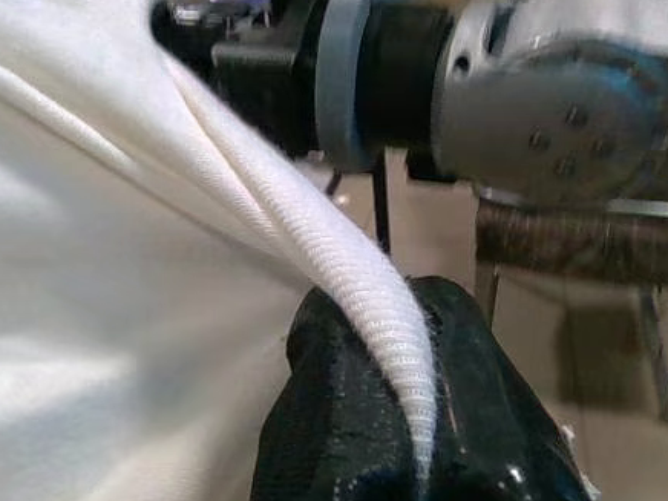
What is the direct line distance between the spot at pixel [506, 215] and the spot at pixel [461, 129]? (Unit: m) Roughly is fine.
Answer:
0.85
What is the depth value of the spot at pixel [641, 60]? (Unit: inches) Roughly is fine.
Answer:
6
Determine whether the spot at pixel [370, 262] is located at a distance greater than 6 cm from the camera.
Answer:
Yep
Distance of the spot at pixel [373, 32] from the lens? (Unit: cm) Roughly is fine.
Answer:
19
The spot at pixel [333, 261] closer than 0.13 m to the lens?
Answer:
Yep
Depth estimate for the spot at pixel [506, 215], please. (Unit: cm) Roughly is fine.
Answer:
99
